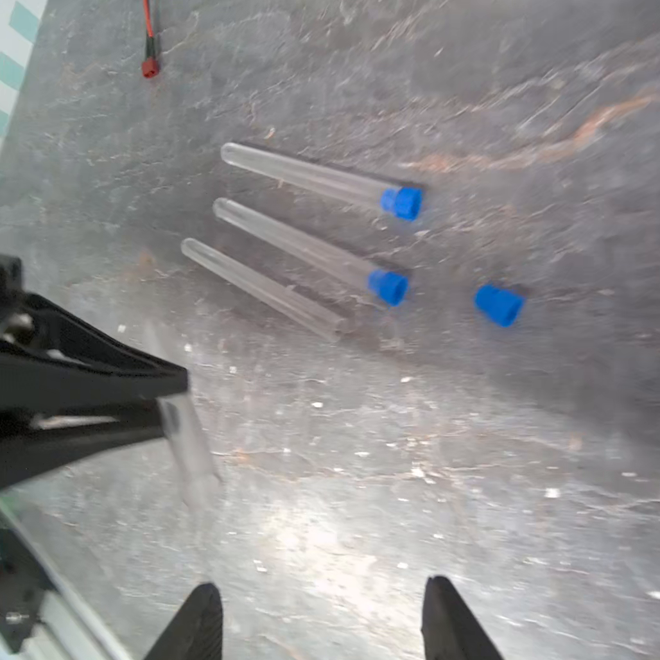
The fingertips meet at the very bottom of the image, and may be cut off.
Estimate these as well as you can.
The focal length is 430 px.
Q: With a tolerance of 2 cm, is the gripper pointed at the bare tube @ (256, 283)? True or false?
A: false
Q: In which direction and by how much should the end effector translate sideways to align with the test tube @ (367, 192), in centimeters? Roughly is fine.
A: right 3
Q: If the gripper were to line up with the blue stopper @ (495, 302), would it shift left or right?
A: right
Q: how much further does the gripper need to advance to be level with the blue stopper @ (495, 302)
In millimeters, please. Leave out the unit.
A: 149
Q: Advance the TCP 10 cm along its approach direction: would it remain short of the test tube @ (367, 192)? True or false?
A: true
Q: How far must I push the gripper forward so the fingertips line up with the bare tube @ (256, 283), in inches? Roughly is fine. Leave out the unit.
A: 9
